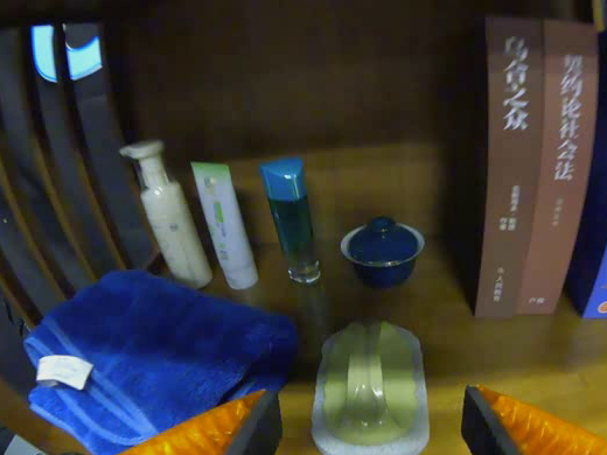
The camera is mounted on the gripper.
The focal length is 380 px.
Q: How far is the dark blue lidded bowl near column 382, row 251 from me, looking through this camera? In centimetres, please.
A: around 32.4 centimetres
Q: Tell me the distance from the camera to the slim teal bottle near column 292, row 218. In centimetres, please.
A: around 34.9 centimetres
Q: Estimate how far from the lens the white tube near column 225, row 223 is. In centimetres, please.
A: around 36.3 centimetres
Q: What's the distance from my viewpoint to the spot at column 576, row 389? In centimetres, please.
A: around 19.0 centimetres
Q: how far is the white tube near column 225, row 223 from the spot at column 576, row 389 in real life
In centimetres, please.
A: around 33.7 centimetres
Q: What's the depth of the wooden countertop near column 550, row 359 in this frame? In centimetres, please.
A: around 22.2 centimetres
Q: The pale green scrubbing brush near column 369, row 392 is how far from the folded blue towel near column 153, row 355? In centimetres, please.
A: around 14.0 centimetres
